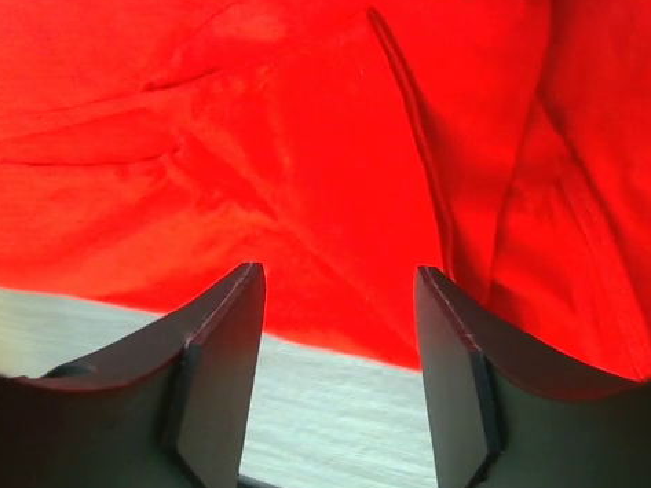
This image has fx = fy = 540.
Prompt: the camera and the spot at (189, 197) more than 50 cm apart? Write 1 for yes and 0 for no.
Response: 0

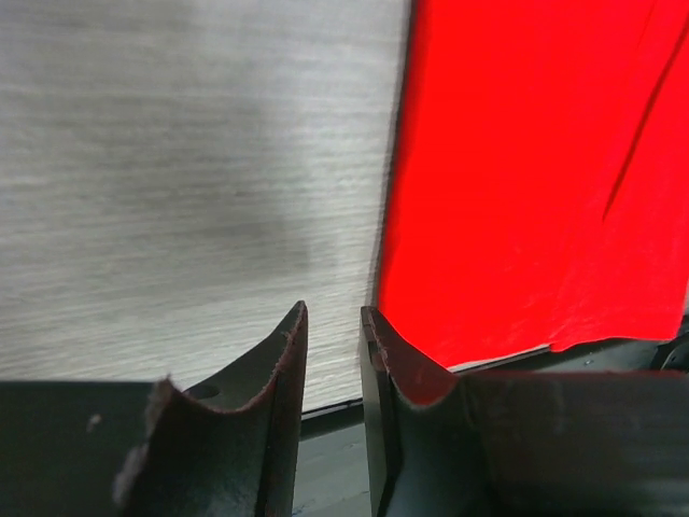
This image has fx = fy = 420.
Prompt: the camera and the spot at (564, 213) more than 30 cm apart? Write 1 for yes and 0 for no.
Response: 0

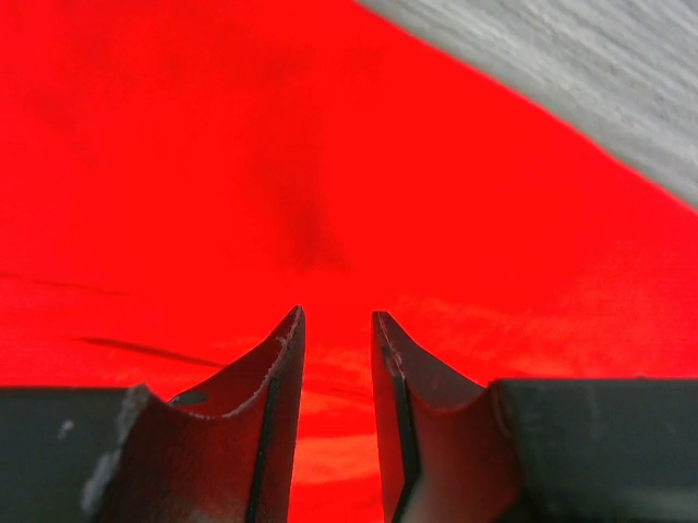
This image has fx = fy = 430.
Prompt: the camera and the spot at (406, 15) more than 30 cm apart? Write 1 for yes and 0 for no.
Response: 0

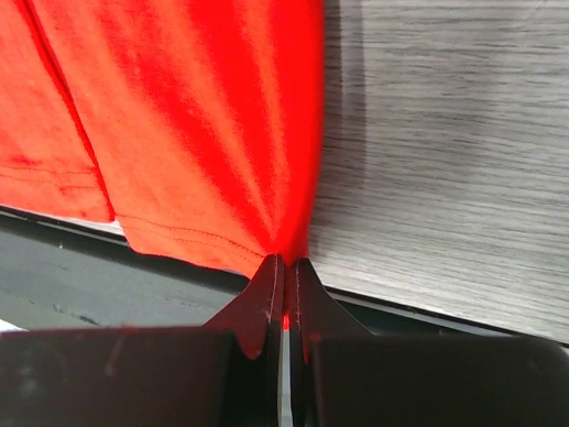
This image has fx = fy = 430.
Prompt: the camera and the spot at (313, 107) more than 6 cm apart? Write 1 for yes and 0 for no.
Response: 1

